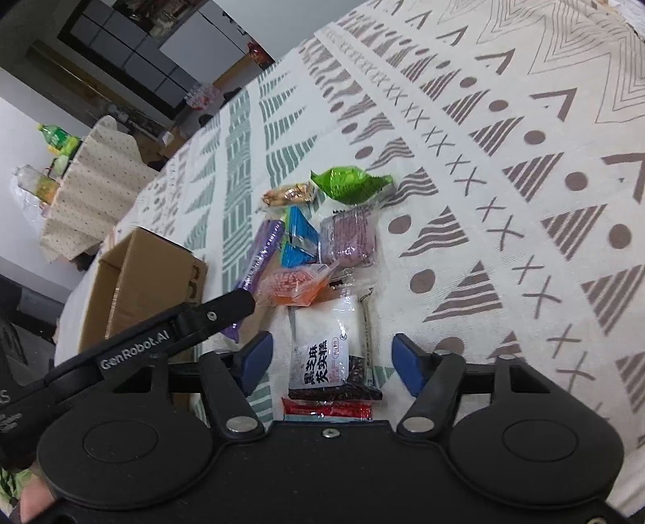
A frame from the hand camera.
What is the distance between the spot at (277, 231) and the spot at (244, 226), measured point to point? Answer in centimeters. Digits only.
9.9
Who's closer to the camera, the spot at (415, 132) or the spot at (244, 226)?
spot at (415, 132)
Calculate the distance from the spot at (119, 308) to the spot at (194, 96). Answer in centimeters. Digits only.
256.4
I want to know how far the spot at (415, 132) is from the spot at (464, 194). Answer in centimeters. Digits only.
8.4
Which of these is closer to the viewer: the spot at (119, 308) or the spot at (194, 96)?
spot at (119, 308)
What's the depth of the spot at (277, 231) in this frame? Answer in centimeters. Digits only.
23.3
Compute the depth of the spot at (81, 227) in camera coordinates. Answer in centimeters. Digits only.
75.4
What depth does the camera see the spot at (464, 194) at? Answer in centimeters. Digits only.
18.3
